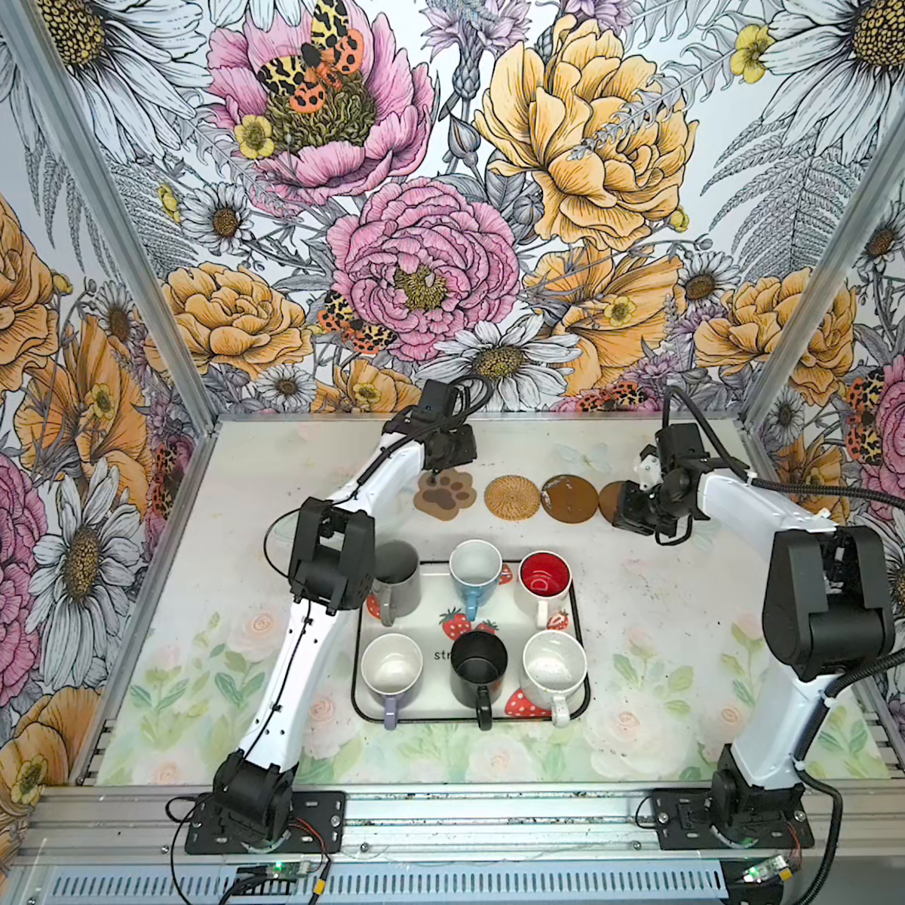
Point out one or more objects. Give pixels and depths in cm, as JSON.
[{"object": "white strawberry serving tray", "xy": [507, 612], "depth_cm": 95.2}, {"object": "white mug purple handle", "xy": [392, 665], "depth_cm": 87.5}, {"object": "red inside white mug", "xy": [545, 576], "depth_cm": 95.7}, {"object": "black mug", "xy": [480, 659], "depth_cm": 87.8}, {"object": "aluminium front rail", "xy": [84, 824], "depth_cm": 77.0}]
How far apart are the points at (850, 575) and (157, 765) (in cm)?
89.5
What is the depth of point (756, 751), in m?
0.636
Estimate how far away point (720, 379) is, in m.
1.224
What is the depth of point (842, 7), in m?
0.754
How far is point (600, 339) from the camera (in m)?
1.146
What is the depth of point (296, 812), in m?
0.754
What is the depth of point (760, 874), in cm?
72.2
